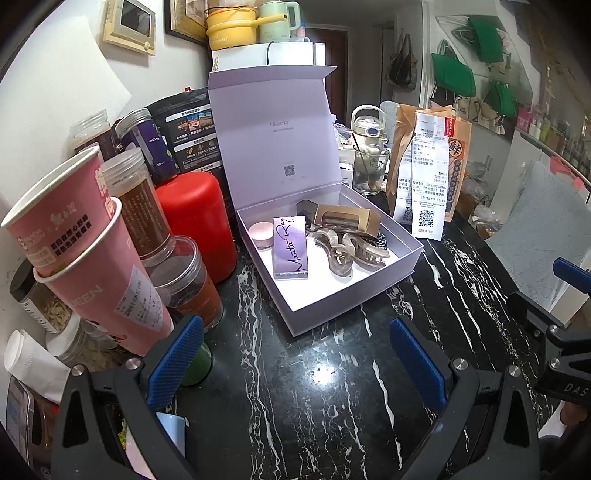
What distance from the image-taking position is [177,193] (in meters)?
0.242

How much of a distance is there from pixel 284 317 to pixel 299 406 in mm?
114

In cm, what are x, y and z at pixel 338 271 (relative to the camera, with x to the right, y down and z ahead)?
(6.7, 3.2, 33.4)

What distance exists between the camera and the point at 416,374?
7.5cm

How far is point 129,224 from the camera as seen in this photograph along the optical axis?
0.571 ft

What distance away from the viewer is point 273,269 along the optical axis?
0.350 meters

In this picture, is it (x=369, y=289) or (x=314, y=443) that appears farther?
(x=369, y=289)

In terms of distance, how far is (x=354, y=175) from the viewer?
1.642 feet

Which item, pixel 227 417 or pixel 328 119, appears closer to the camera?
pixel 227 417

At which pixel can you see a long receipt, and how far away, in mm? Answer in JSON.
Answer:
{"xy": [430, 177], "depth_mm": 358}

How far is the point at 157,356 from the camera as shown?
0.070 m

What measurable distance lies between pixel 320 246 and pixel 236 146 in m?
0.220

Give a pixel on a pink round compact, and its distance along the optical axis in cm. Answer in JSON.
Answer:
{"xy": [261, 233], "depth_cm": 38.0}

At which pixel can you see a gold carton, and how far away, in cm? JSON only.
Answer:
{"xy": [347, 220], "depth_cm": 33.9}

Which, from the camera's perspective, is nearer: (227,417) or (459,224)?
(227,417)

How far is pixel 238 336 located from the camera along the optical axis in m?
0.272

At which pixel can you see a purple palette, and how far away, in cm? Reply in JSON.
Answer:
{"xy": [290, 247], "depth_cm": 33.8}

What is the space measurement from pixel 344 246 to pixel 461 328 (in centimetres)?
22.5

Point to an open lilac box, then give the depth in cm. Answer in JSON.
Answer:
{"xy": [355, 295], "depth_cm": 27.7}

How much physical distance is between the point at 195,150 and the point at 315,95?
0.807 ft

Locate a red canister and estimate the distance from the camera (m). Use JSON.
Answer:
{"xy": [200, 225], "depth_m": 0.259}

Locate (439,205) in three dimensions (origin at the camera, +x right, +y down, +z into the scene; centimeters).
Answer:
(27.9, -8.6, 36.7)

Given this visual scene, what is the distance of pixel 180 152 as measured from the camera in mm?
304
